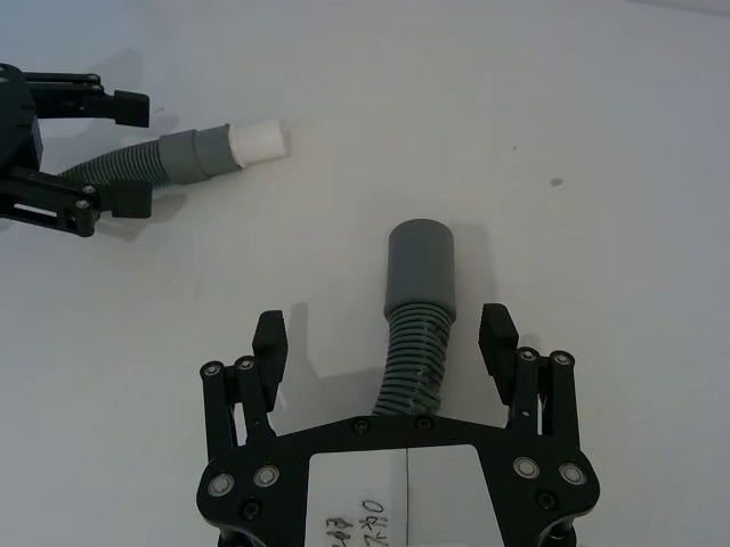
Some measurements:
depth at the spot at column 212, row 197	23.0 cm
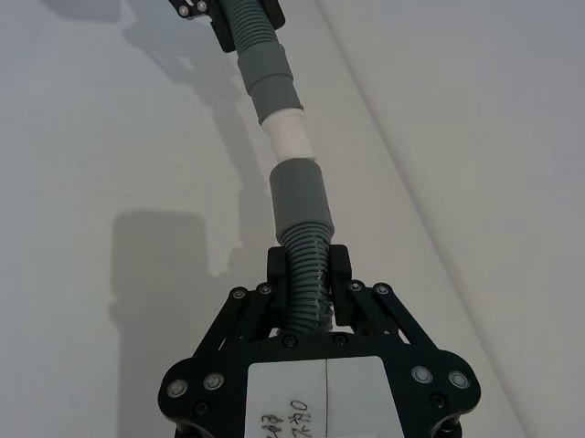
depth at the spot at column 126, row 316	21.0 cm
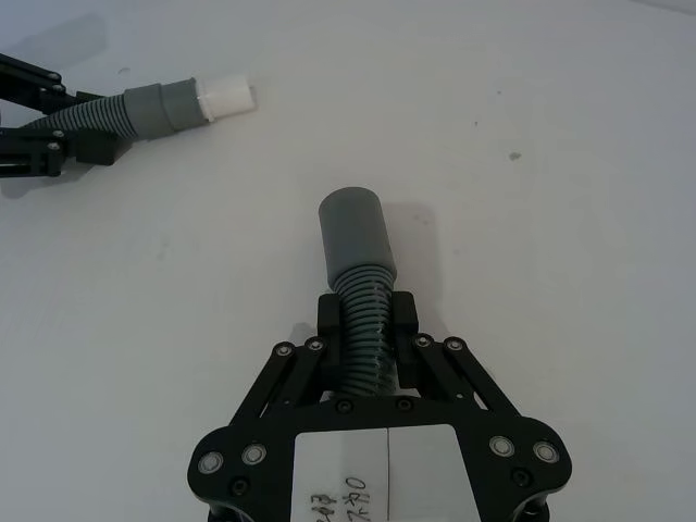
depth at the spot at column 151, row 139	22.2 cm
